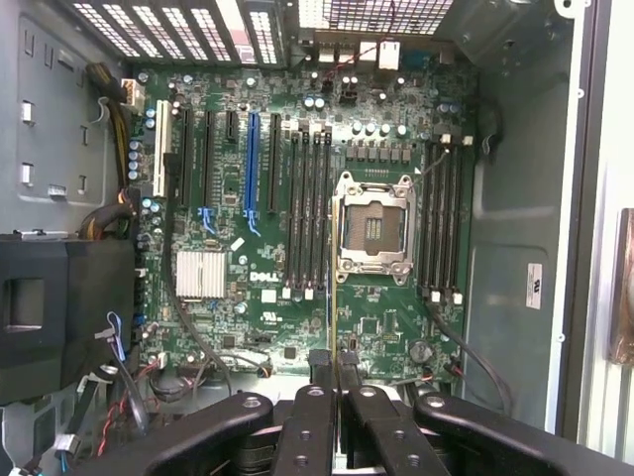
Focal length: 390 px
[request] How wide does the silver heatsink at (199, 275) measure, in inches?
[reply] 1.8 inches
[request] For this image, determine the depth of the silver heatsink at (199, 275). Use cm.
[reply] 35.9 centimeters
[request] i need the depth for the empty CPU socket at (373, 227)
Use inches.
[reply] 14.3 inches
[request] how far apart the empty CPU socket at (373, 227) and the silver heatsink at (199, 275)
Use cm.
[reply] 16.7 centimeters
